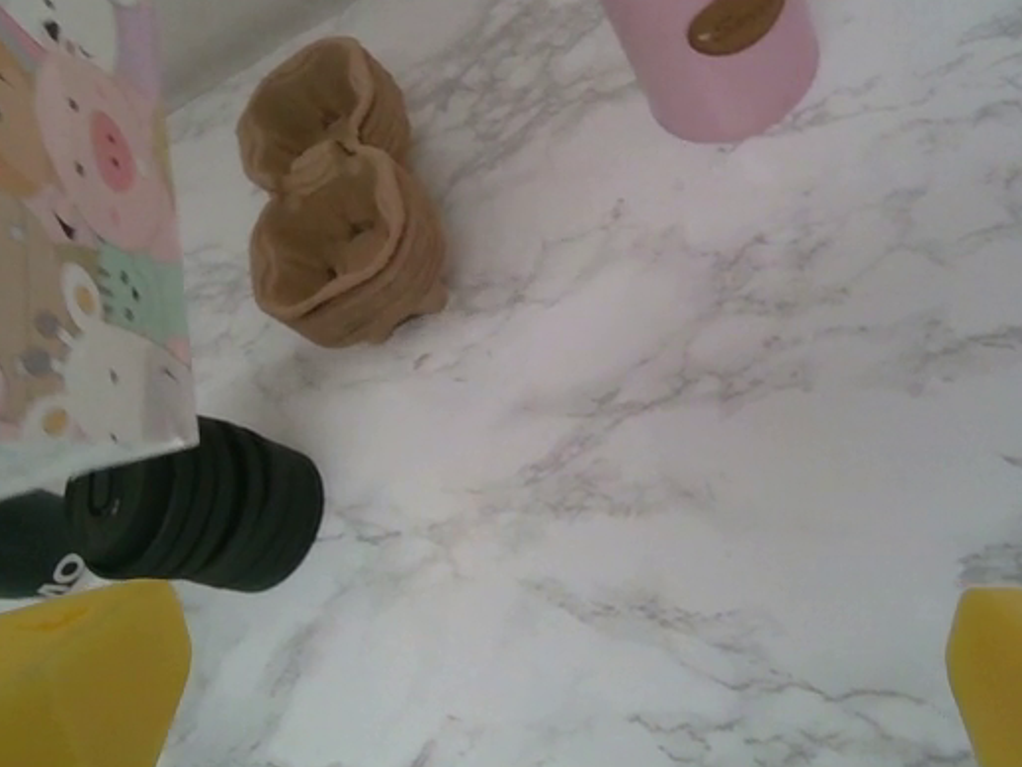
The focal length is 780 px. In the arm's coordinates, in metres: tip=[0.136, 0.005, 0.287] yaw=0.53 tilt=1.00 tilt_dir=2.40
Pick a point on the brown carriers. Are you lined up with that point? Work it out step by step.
Brown carriers: at (337, 212)
Where the gripper would land if it went straight down: (851, 715)
Offset right in the picture ≈ -0.252 m
Offset up in the picture ≈ 0.281 m
Picture right, in the arm's axes = (cos(yaw), sin(yaw)) = (cos(0.53), sin(0.53)) = (0.863, 0.506)
Picture up, in the arm's axes = (-sin(yaw), cos(yaw)) = (-0.506, 0.863)
Move = offset right * picture right + offset up * picture up = -0.252 * (0.863, 0.506) + 0.281 * (-0.506, 0.863) = (-0.360, 0.115) m
Goal = tip + move = (0.136, 0.005) + (-0.360, 0.115) = (-0.224, 0.120) m
Length of the move = sqrt((-0.360)^2 + 0.115^2) = 0.378 m
Lined up (within 0.02 m)? 0.378 >= 0.02, so no
